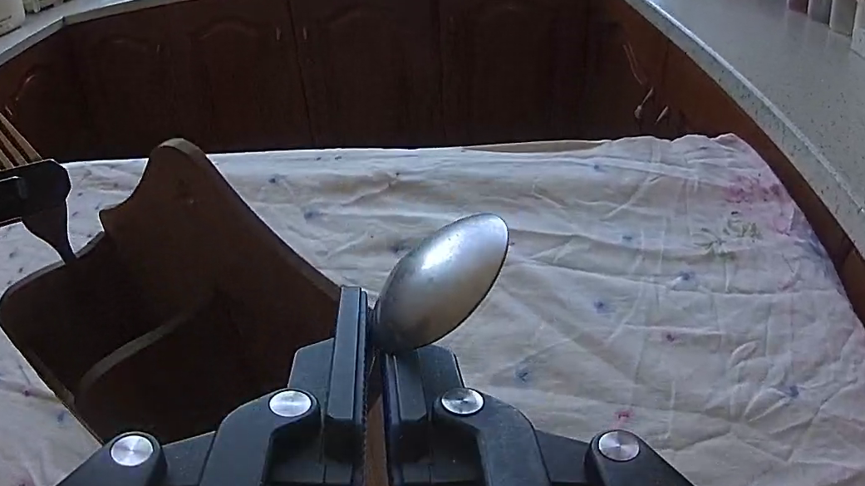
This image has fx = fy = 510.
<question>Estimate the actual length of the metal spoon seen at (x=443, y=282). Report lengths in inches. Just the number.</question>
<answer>1.4</answer>
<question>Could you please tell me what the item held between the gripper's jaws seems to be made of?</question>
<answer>It seems to be made of shiny, silvery metal.</answer>
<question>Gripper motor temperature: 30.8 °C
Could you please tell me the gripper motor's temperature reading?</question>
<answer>30.8 °C</answer>
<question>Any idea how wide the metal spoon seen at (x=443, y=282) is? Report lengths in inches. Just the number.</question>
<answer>0.7</answer>
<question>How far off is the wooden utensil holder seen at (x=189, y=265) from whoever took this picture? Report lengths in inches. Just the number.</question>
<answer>6.3</answer>
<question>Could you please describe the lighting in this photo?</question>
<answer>The lighting is fairly dim, with the cabinets in the background looking quite dark.</answer>
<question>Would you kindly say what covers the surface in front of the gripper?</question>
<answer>A wrinkled, pale floral cloth</answer>
